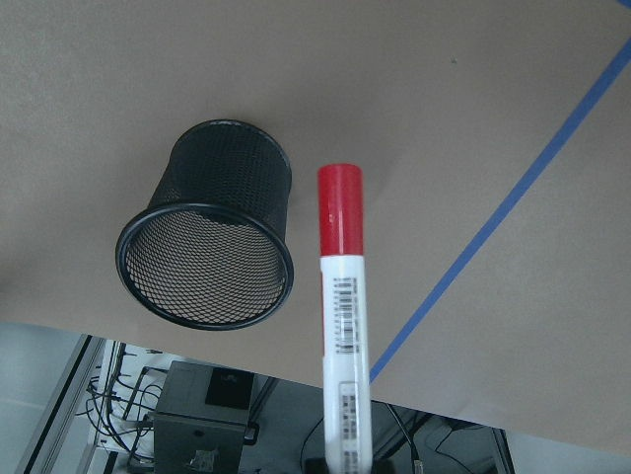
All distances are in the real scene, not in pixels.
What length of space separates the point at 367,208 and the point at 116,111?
0.183 metres

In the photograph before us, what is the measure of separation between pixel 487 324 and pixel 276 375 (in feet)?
0.720

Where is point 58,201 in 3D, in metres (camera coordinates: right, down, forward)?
(-0.191, -0.027, 0.339)

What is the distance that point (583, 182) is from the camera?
32.5 centimetres

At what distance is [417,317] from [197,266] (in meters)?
0.223

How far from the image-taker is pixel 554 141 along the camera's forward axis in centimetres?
30.4

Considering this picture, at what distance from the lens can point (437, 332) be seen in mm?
437

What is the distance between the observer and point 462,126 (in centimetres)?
29.8

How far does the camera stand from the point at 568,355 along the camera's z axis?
460 mm

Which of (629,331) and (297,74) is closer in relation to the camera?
(297,74)

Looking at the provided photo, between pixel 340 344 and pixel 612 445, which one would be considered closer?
pixel 340 344

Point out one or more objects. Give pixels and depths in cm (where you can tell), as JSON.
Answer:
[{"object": "brown paper", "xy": [444, 89], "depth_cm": 28.1}, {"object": "barcode label", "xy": [345, 314], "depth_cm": 14.1}, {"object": "black mesh cup", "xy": [237, 167]}]

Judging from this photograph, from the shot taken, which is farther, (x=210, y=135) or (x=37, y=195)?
(x=37, y=195)

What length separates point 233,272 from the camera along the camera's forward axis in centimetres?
29.4

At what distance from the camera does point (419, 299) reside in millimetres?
408

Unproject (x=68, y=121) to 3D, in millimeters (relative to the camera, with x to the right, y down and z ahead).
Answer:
(-161, -76, 297)

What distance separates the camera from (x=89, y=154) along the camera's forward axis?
12.31 inches

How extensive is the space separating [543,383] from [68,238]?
488 millimetres
